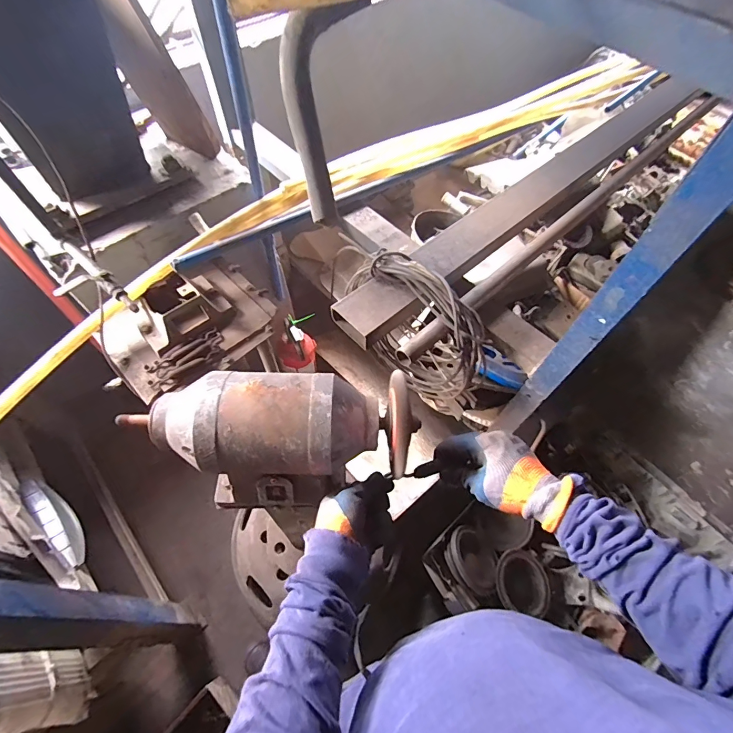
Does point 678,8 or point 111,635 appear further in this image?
point 111,635

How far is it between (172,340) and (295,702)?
698 mm

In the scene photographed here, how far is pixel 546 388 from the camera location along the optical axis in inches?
30.67

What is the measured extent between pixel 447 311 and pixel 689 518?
1.350 metres

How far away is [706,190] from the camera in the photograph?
16.07 inches

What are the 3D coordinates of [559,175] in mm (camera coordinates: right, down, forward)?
(507, -499, 1019)

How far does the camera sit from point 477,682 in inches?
12.03

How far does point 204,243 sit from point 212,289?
10.4 cm

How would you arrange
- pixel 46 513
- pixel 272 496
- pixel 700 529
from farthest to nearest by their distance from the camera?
pixel 700 529 > pixel 46 513 > pixel 272 496

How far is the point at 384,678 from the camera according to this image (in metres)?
0.383

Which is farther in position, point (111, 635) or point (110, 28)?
point (111, 635)

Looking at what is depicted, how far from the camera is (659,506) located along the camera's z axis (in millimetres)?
1433

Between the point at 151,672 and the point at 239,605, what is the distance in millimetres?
307

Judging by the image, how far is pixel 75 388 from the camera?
1625 mm

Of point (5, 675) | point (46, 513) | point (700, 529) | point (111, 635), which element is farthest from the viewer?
point (700, 529)

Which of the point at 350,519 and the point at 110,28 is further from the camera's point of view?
the point at 110,28

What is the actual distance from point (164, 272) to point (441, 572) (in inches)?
45.49

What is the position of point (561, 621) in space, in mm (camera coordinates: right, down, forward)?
(630, 820, 1263)

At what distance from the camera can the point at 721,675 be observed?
1.090ft

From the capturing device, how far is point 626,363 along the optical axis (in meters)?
1.794

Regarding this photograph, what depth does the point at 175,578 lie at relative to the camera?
4.401 feet

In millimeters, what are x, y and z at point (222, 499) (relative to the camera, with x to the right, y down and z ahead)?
(-203, 189, 573)

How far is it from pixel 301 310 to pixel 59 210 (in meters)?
1.291
